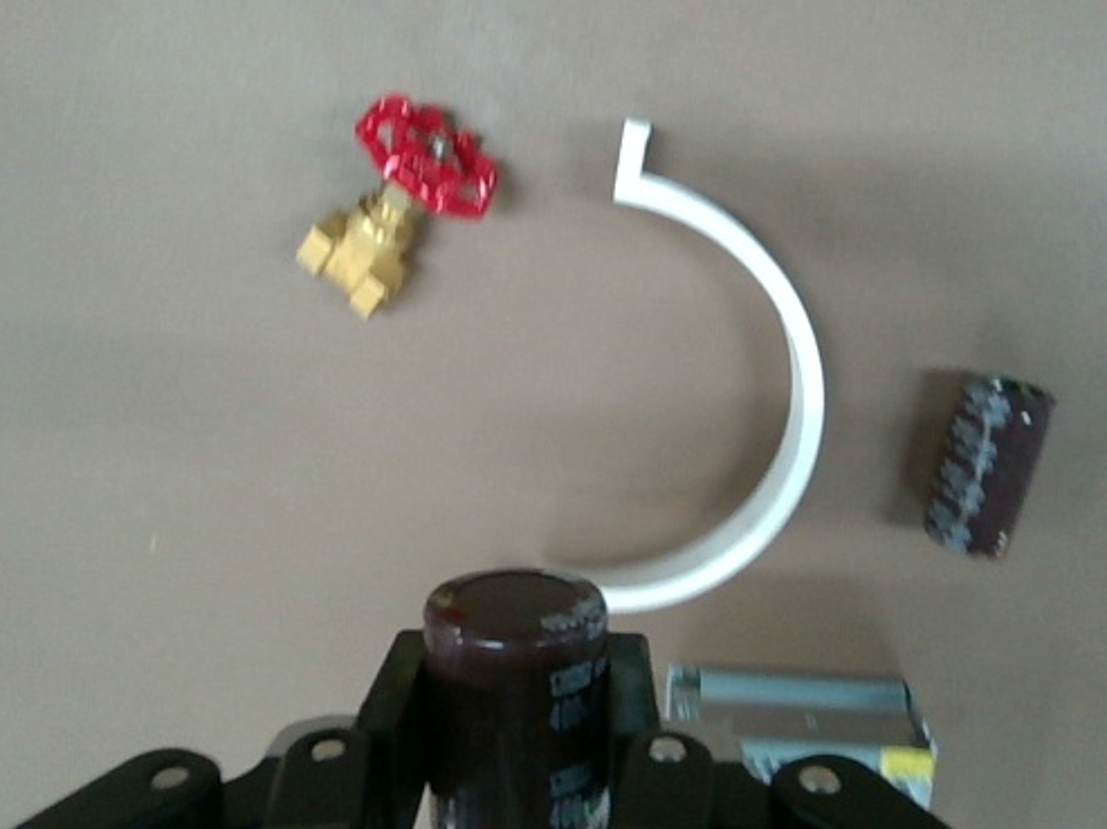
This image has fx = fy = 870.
**how long is the thing, the dark brown capacitor located at x=1002, y=416
[cm]**
6.3

**Looking at this photo, what's the depth of the dark brown capacitor located at x=1002, y=416 (cm)?**
29.7

**Distance of the red handwheel from the lens (cm)?**
28.3

